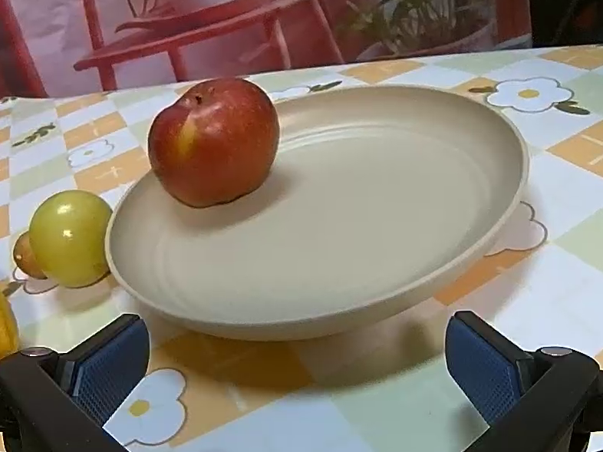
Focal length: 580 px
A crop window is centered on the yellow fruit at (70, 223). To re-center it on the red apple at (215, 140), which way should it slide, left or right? Right.
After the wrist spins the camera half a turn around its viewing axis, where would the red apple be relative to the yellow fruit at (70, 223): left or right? Left.
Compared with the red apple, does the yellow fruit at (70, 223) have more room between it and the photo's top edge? Yes.
